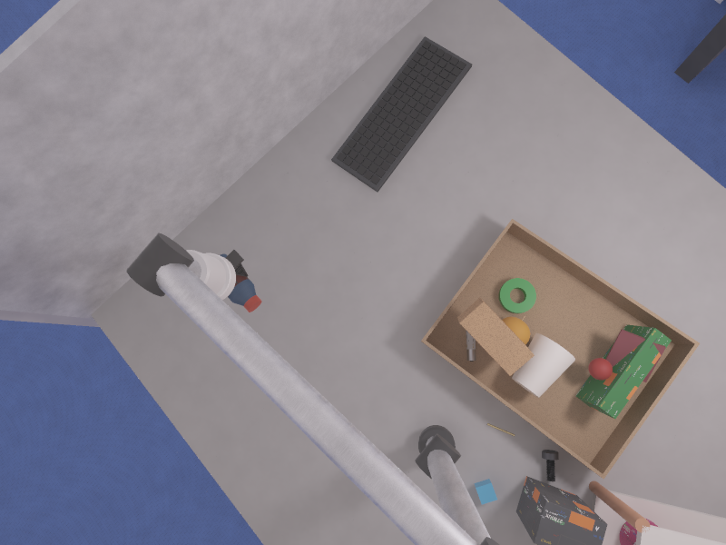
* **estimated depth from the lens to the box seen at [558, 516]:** 779 mm
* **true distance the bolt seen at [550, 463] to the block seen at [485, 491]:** 134 mm
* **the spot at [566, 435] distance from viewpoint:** 941 mm
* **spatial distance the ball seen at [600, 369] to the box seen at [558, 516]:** 263 mm
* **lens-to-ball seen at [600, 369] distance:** 871 mm
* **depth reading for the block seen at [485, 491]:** 917 mm
